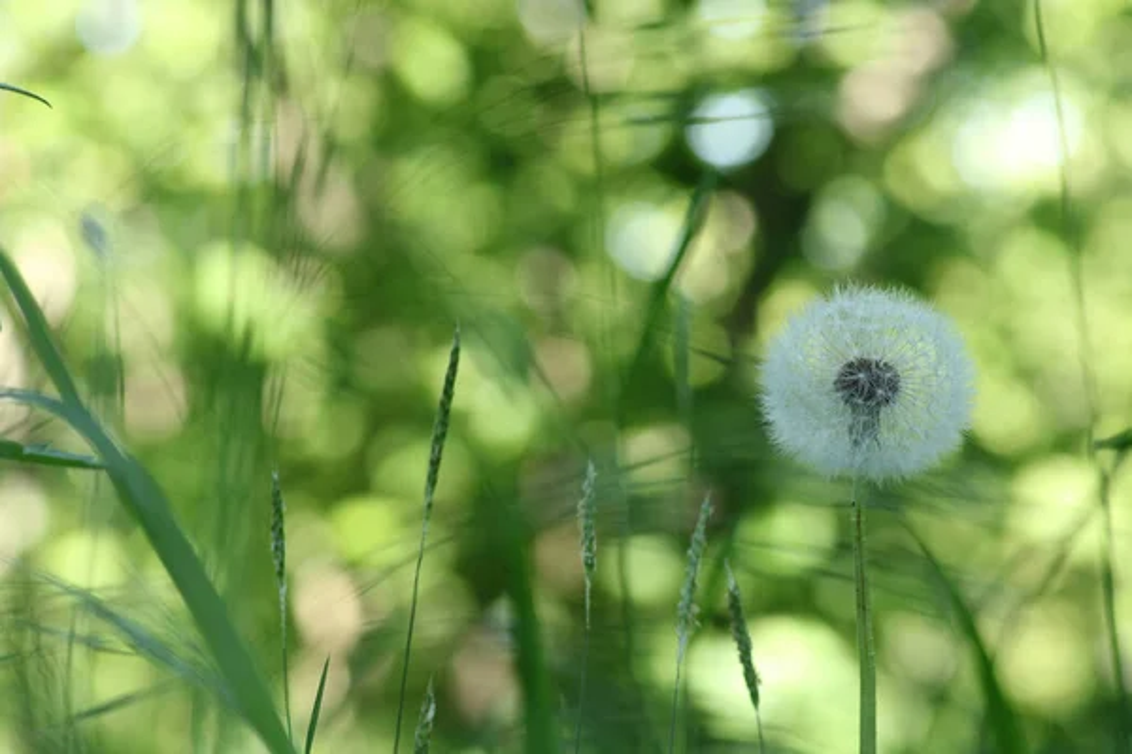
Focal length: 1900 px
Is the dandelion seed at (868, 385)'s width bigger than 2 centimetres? Yes
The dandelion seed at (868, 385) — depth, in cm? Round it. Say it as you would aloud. Forty-four centimetres
